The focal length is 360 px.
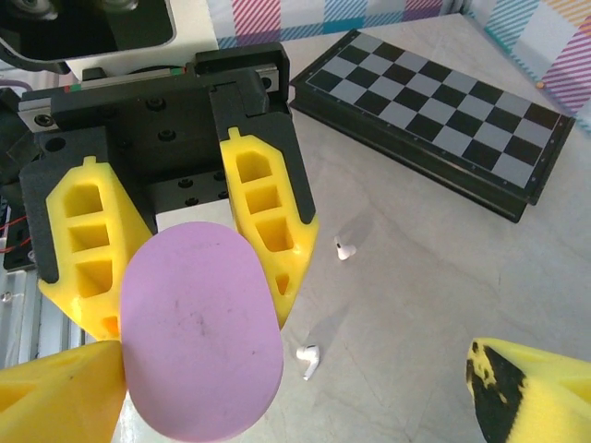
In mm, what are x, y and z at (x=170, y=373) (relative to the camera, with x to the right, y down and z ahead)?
(-30, 37, 88)

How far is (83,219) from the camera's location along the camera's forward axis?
0.107 meters

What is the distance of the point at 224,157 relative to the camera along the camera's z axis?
0.382ft

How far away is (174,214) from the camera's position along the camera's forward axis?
450 millimetres

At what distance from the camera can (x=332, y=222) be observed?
1.464ft

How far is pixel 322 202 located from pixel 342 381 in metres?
0.212

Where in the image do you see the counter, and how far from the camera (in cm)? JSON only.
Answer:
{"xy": [406, 305], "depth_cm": 39.2}

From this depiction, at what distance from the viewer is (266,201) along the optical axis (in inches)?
4.73

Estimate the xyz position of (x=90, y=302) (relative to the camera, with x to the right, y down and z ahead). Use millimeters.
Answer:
(-57, 23, 103)

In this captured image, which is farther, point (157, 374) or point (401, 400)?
point (401, 400)

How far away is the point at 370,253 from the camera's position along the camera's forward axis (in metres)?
0.425

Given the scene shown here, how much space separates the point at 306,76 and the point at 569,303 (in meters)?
0.438

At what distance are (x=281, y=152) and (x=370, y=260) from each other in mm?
323

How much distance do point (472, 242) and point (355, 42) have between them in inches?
14.26

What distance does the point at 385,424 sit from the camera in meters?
0.332

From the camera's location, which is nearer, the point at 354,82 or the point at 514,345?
the point at 514,345

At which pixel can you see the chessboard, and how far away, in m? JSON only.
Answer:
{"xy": [435, 102], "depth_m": 0.504}

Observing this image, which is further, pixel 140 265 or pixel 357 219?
pixel 357 219

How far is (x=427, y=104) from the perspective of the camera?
1.646 feet
